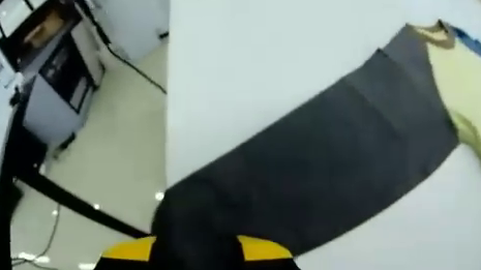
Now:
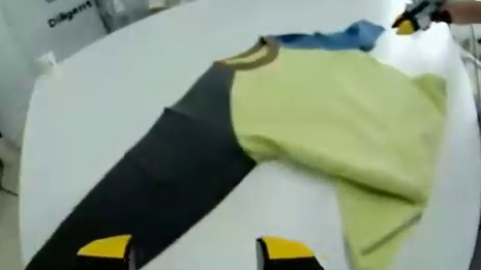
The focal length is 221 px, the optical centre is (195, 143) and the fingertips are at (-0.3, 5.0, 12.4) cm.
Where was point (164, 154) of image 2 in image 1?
[386, 97]
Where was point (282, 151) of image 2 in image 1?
[478, 141]
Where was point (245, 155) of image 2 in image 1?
[452, 131]
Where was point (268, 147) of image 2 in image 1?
[471, 132]
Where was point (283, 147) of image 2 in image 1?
[480, 138]
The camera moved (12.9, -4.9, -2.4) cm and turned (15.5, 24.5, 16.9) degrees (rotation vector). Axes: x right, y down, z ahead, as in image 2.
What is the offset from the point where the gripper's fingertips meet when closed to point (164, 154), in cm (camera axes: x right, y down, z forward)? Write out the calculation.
In image 1: (386, 97)
Lens distortion: too large to triangulate
Depth by eye ≈ 25.3 cm
Right of the camera = (x - centre x) * depth / focal length = (164 - 195) * 25.3 / 221 = -3.5 cm
Down from the camera = (y - centre y) * depth / focal length = (154 - 143) * 25.3 / 221 = 1.3 cm
From the fingertips = (right, down, depth) - fingertips = (-3.5, 1.3, 25.3) - (-0.3, 5.0, 12.4) = (-3.2, -3.7, 12.9) cm
Between the fingers? no
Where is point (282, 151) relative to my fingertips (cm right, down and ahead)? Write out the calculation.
In image 1: (478, 141)
Lens distortion: too large to triangulate
Depth by eye ≈ 20.7 cm
Right of the camera ≈ 8.6 cm
Down from the camera ≈ 0.8 cm
From the fingertips = (right, down, depth) - fingertips = (8.6, 0.8, 20.7) - (-0.3, 5.0, 12.4) = (8.9, -4.2, 8.3) cm
Between the fingers? no
